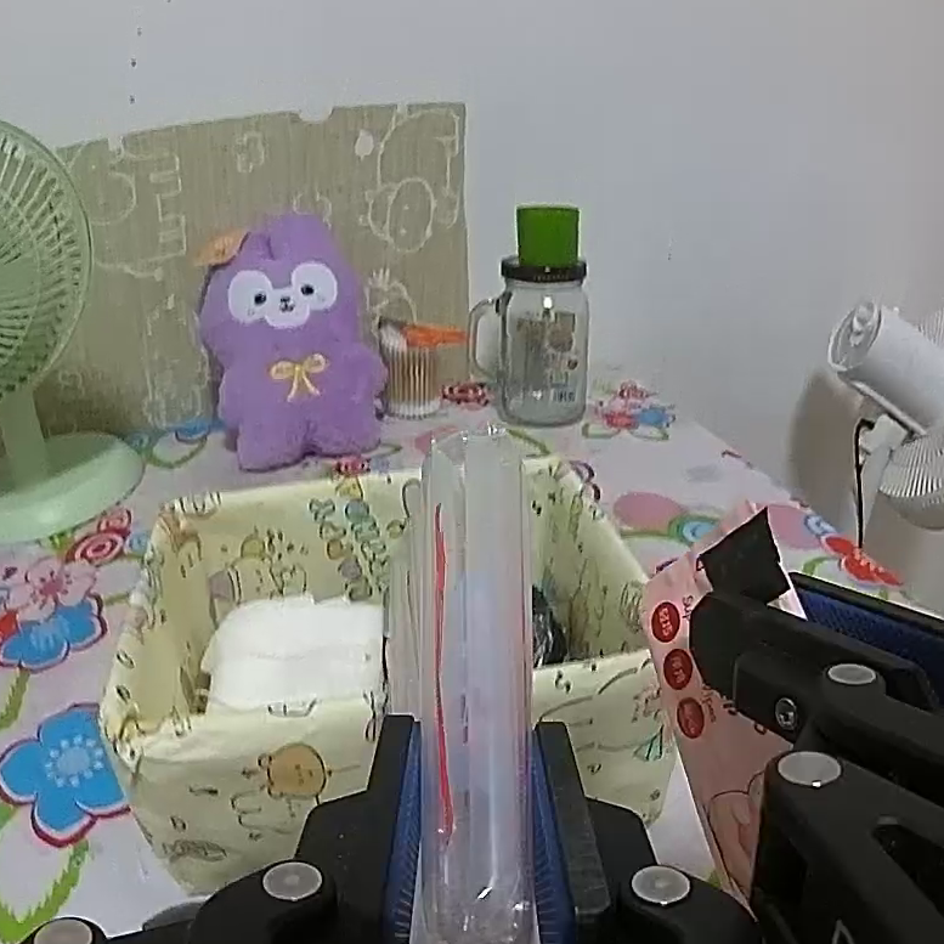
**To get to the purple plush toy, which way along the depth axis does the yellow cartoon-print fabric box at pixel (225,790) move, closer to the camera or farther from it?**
farther

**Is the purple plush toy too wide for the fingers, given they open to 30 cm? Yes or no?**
no

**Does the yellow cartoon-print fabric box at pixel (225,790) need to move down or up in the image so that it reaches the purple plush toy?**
up

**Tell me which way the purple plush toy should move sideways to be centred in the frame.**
right

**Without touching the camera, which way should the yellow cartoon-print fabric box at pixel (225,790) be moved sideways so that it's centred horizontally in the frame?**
right

